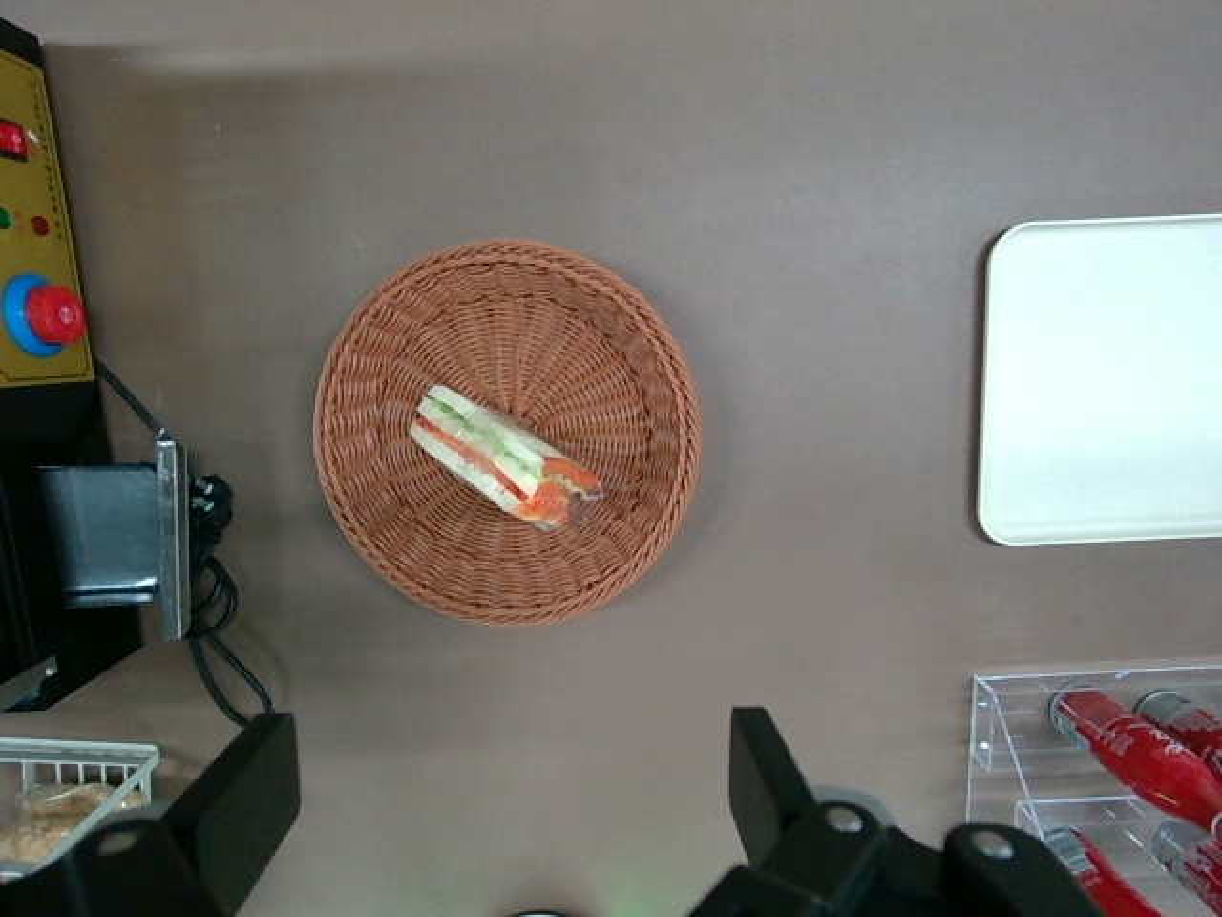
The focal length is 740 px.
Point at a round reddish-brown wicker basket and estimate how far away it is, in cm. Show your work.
Pixel: (524, 325)
Edges: (316, 432), (699, 432)
Size in the image = 699 − 316 = 383 px
Actual size ≈ 29.2 cm
Distance = focal length × actual size / size in the image = 740 × 29.2 / 383 = 56.4 cm
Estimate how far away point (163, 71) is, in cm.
56.7
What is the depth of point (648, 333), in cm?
55.1
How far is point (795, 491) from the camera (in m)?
0.626
